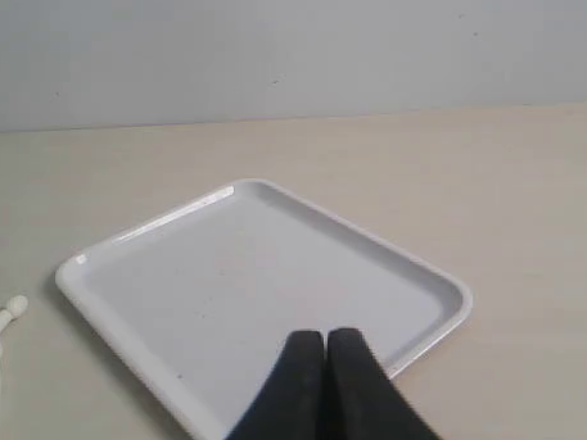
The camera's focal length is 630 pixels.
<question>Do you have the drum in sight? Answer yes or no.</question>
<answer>No</answer>
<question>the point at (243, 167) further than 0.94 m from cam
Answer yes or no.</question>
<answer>No</answer>
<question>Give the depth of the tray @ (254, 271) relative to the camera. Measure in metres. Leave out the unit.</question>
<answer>0.472</answer>
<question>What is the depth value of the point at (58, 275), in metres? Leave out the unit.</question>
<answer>0.476</answer>
